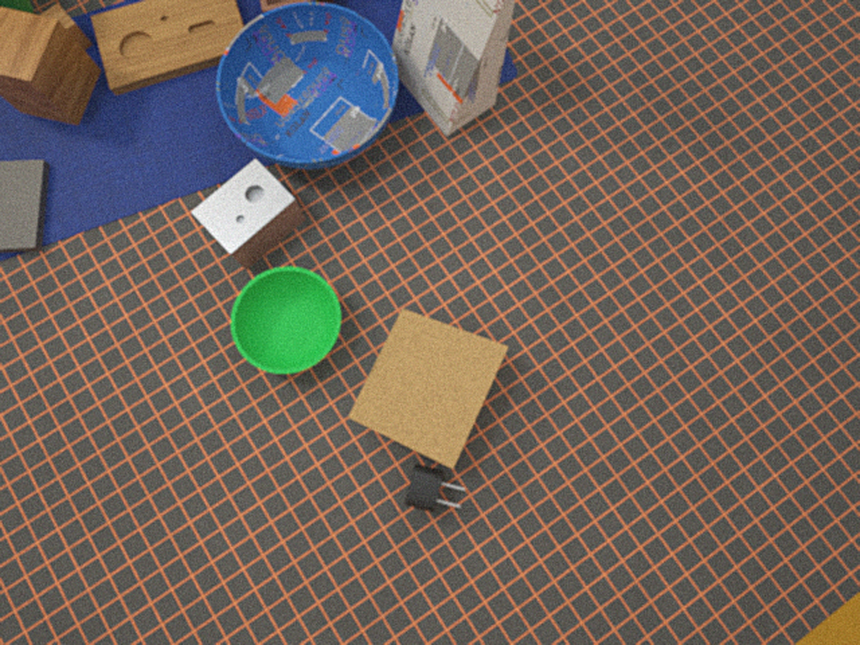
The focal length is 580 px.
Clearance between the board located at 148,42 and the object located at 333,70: 2.0 centimeters
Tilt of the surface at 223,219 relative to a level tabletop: 0 deg
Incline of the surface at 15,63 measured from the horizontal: 0 deg
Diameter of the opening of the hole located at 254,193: 1.6 centimeters
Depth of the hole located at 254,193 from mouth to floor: 0.8 centimeters
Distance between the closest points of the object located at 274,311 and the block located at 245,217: 2.2 centimeters
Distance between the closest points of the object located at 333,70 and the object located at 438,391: 13.0 centimeters
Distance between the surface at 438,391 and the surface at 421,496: 7.8 centimeters
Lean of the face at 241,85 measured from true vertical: 33 deg
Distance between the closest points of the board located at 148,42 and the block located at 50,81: 0.7 centimeters
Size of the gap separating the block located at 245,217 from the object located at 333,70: 0.5 centimeters
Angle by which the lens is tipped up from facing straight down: 13 deg
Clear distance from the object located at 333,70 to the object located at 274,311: 8.2 centimeters
